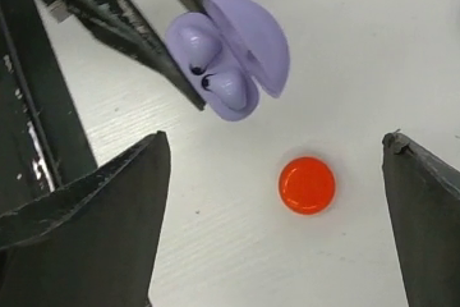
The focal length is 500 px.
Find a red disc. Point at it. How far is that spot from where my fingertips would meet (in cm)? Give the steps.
Where the fingertips would meet: at (276, 142), depth ≈ 14.9 cm
Red disc: at (306, 179), depth ≈ 42.6 cm
Forward = object depth − fingertip depth = 42.6 − 14.9 = 27.7 cm
Right of the fingertips ≈ 2.2 cm
Down from the fingertips ≈ 6.3 cm
Total distance = √(forward² + right² + down²) = √(27.7² + 2.2² + 6.3²) = 28.5 cm
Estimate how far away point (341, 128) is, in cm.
45.3
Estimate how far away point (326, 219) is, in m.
0.43
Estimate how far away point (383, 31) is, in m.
0.48
